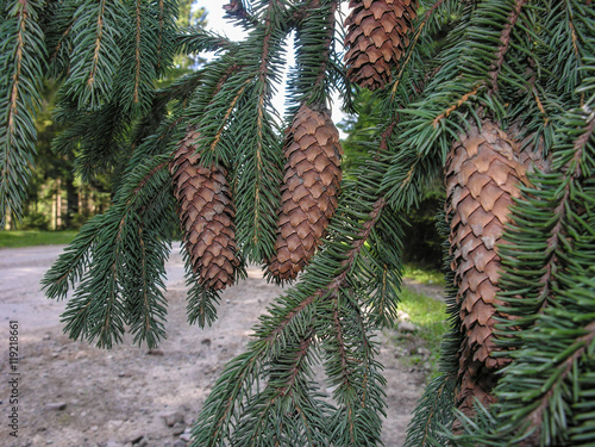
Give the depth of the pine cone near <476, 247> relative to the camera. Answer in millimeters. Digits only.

239

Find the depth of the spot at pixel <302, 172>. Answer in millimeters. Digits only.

274

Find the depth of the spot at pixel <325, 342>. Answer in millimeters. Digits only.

269

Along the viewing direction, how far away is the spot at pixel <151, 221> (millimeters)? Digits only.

310

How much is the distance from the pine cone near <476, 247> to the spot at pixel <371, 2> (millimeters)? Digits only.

142

